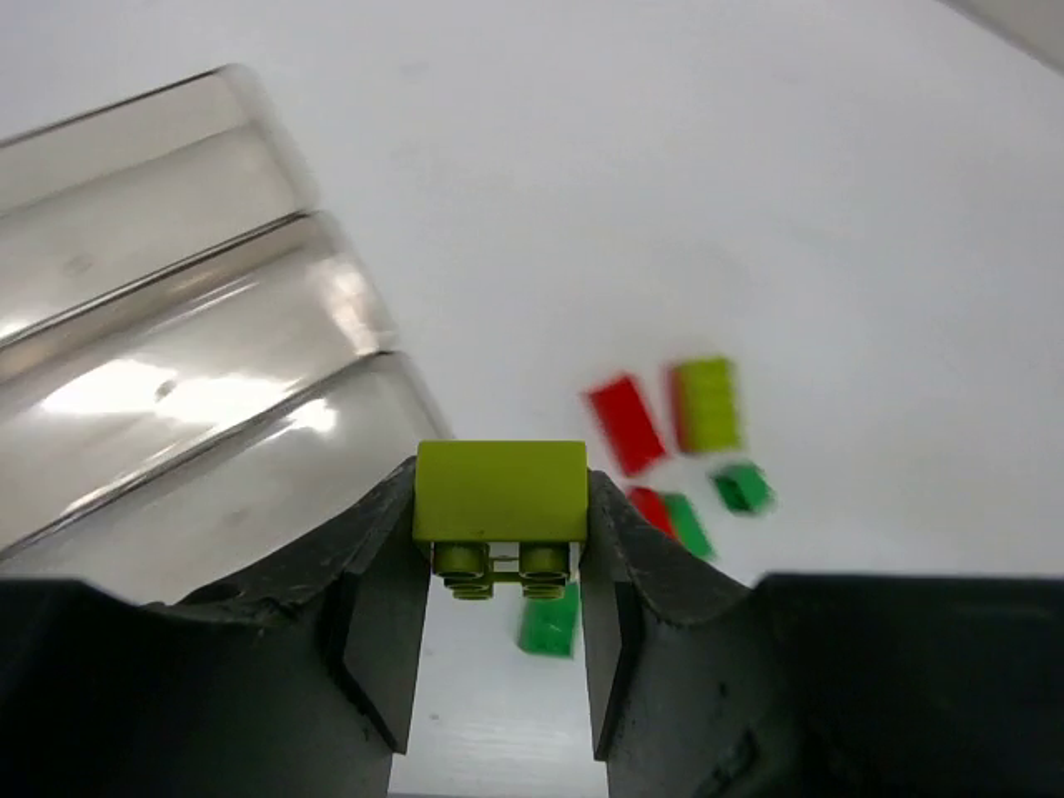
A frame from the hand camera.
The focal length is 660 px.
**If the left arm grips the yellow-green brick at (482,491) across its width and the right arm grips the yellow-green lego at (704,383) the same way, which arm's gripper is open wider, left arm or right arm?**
Right arm

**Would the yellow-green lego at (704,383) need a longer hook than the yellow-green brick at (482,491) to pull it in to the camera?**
Yes

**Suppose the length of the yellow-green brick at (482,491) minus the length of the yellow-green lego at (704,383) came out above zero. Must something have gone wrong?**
Yes

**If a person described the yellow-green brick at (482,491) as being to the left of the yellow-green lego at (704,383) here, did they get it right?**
Yes

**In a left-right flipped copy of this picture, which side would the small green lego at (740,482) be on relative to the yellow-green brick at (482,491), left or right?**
Left

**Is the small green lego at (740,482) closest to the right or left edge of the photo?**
Right

